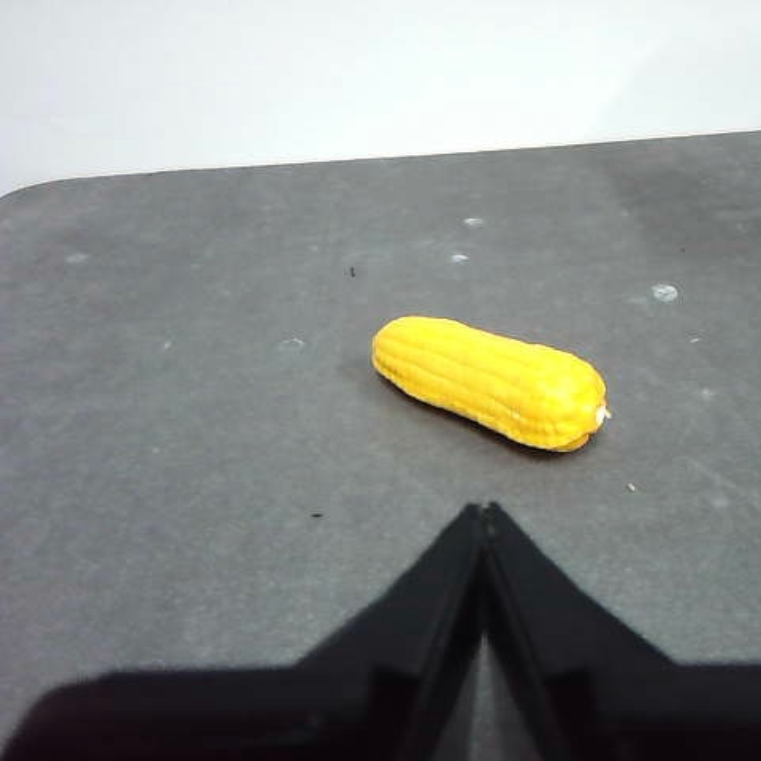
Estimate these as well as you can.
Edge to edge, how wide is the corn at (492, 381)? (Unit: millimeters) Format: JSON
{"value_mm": 42}
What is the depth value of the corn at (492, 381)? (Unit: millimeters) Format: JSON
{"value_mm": 319}
